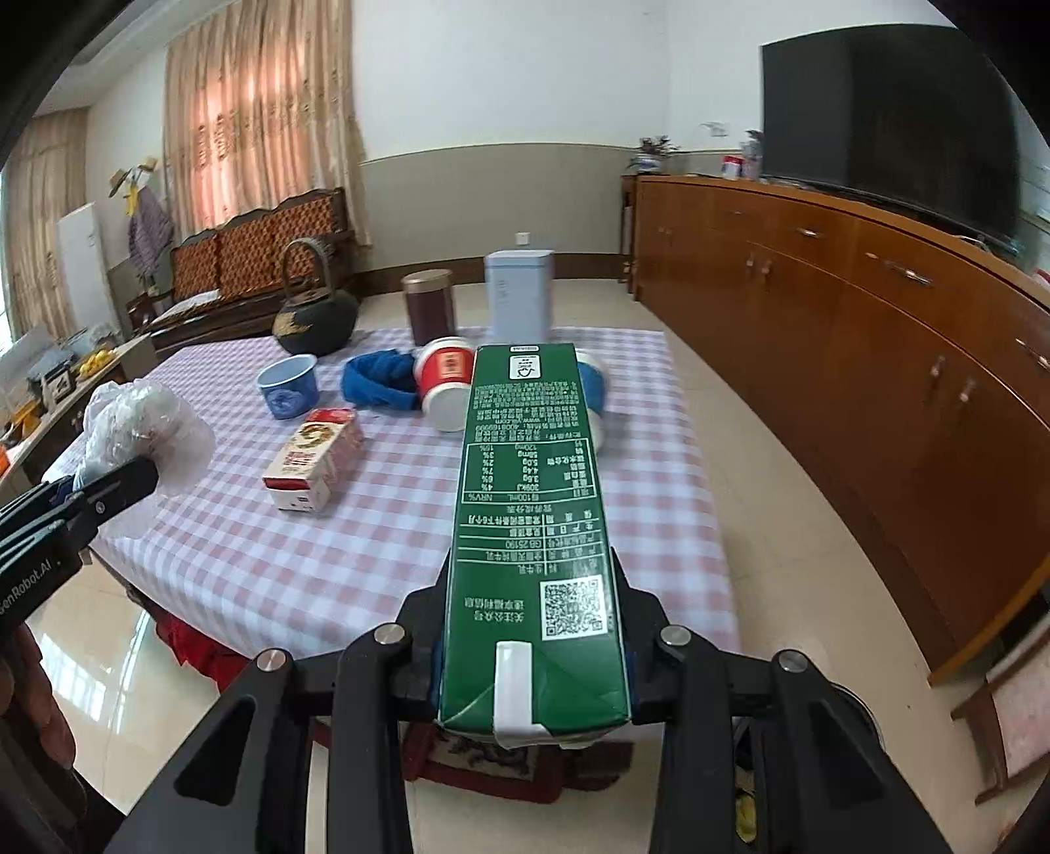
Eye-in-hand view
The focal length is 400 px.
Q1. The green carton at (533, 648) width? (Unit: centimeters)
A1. 3.6 centimeters

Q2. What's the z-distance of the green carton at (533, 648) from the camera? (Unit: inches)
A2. 2.9 inches

